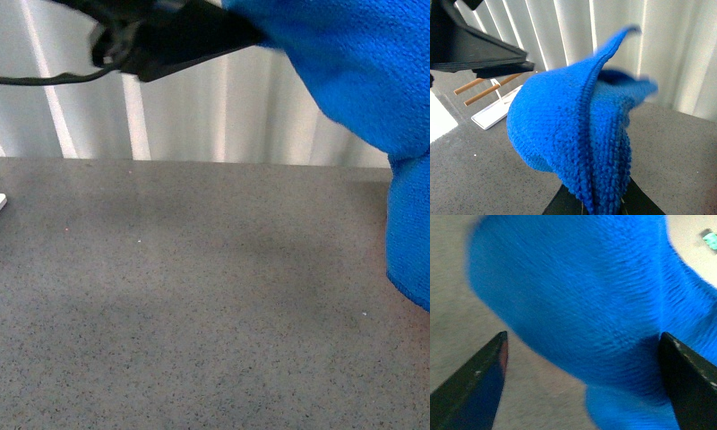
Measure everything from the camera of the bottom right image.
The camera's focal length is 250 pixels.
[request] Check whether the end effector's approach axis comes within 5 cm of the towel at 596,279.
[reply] yes
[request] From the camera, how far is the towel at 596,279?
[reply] 9.2 cm
